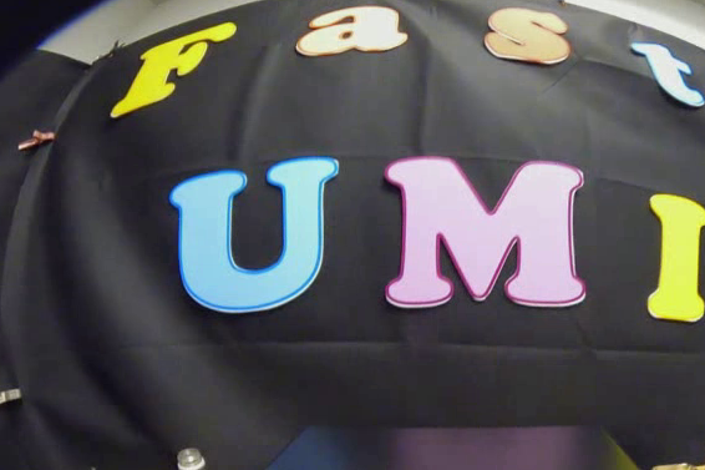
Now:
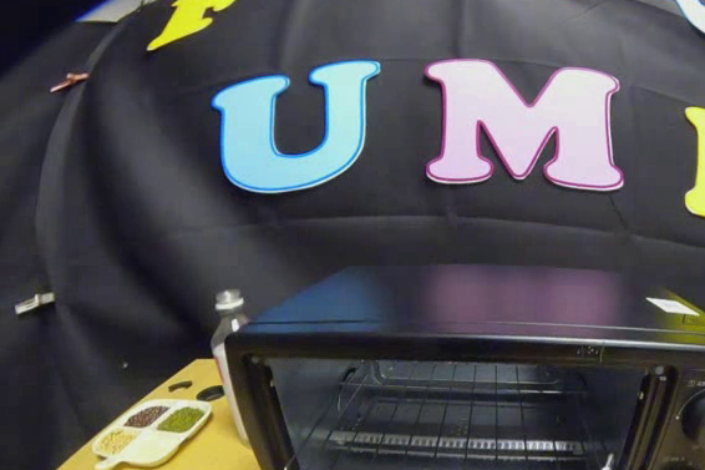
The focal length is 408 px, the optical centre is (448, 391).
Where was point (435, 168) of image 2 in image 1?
[394, 291]
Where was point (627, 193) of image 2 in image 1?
[588, 305]
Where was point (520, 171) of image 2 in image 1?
[480, 291]
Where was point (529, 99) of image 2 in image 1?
[491, 204]
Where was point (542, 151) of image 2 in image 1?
[503, 266]
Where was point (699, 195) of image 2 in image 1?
[662, 295]
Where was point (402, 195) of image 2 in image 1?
[362, 318]
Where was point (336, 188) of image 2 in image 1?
[296, 310]
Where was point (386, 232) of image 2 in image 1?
[346, 357]
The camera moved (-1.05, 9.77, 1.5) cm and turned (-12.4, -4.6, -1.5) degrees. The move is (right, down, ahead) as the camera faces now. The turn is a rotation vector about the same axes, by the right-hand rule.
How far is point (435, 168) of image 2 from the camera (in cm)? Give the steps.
Match in image 1: (394, 291)
Lens distortion: too large to triangulate
Estimated depth ≈ 60.2 cm
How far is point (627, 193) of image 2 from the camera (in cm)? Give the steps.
Match in image 1: (588, 305)
Lens distortion: too large to triangulate
Estimated depth ≈ 62.1 cm
